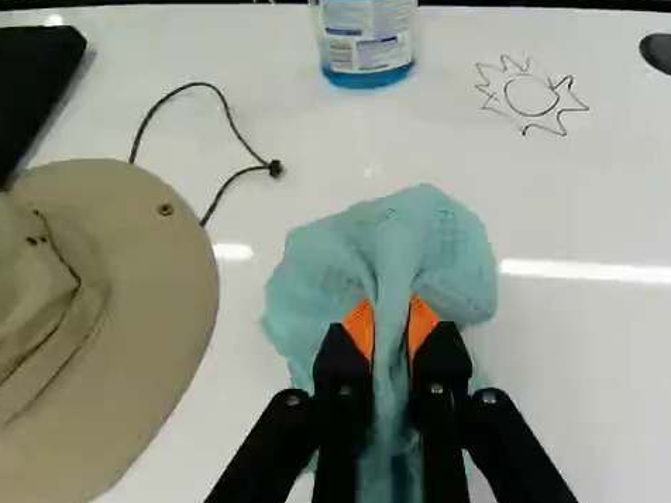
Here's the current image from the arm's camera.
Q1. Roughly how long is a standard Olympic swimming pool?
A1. A standard Olympic swimming pool is 50 metres long.

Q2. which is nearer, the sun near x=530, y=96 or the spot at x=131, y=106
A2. Of the sun near x=530, y=96 and the spot at x=131, y=106, the one in front from the camera's view is the sun near x=530, y=96.

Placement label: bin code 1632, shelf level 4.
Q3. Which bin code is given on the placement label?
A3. The bin code is 1632.

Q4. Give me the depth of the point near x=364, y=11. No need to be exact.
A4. The camera sees the point near x=364, y=11 at a depth of 32 cm.

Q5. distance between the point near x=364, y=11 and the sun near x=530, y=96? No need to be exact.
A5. The segment joining the point near x=364, y=11 and the sun near x=530, y=96 has a length of 21 cm.

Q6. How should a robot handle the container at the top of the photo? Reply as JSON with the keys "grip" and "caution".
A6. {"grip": "hold it firmly around its sides", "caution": "keep it upright so that nothing can spill"}

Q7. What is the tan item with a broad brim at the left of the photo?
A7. A sun hat

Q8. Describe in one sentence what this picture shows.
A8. A black gripper with orange pads pinches a teal cloth on a shiny white surface, with a wide-brimmed hat, a container of blue liquid and a doodle nearby.

